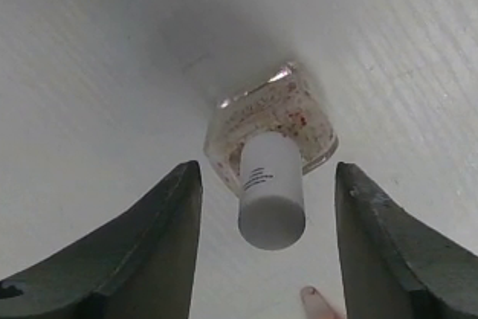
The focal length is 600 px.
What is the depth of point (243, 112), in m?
0.175
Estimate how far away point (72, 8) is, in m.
0.180
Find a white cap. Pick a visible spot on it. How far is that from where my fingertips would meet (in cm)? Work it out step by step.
Where the fingertips would meet: pixel (266, 172), depth ≈ 14.9 cm
White cap: pixel (272, 194), depth ≈ 13.7 cm
Forward = object depth - fingertip depth = 13.7 - 14.9 = -1.2 cm
Right of the fingertips ≈ 0.1 cm
Down from the fingertips ≈ 0.4 cm
Distance = √(forward² + right² + down²) = √((-1.2)² + 0.1² + 0.4²) = 1.3 cm
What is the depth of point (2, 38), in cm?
18.4
